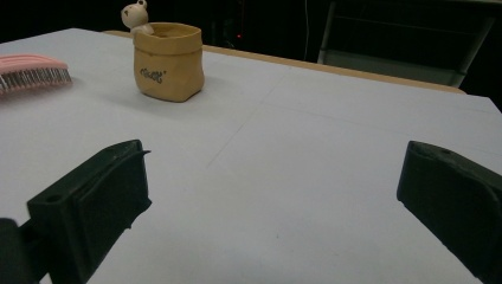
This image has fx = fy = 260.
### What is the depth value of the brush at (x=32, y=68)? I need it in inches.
Around 12 inches

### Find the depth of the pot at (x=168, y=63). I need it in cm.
Around 28 centimetres

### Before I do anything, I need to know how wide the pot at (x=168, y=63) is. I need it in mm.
Around 78 millimetres

